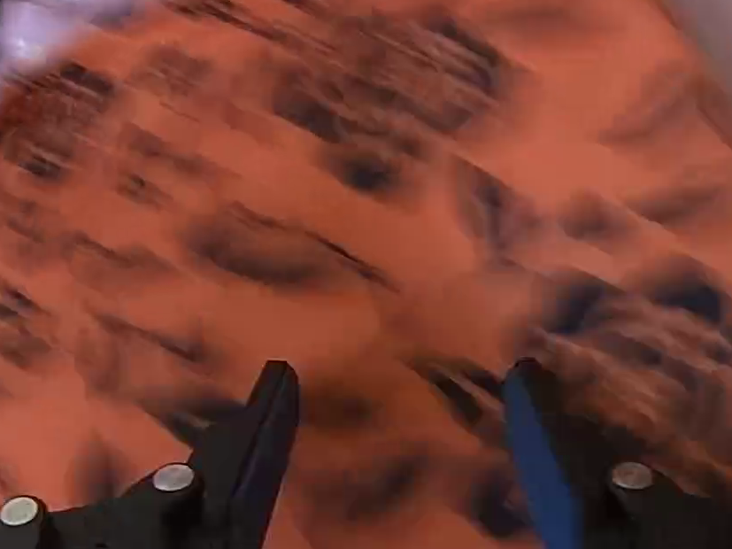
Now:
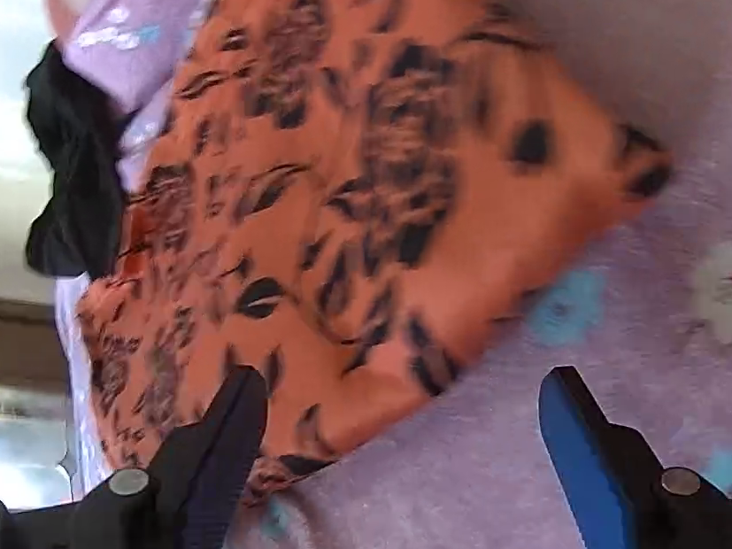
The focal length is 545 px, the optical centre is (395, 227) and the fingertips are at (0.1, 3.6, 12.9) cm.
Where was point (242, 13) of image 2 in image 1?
out of view
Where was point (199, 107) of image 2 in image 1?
[170, 25]
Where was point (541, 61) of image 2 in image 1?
out of view
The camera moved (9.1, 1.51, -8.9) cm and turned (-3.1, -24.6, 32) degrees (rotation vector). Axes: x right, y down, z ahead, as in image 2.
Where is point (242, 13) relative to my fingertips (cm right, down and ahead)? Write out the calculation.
Match in image 1: out of view, so can't triangulate
Depth ≈ 28.4 cm
Right of the camera ≈ -8.7 cm
Down from the camera ≈ -12.1 cm
Offset = (right, down, depth) − fingertips = (-8.7, -12.1, 28.4) − (0.1, 3.6, 12.9) = (-8.8, -15.7, 15.5) cm
Between the fingers? no
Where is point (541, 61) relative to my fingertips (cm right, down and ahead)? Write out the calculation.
Match in image 1: out of view, so can't triangulate
Depth ≈ 11.1 cm
Right of the camera ≈ 3.1 cm
Down from the camera ≈ -3.6 cm
Offset = (right, down, depth) − fingertips = (3.1, -3.6, 11.1) − (0.1, 3.6, 12.9) = (3.0, -7.2, -1.8) cm
Between the fingers? no
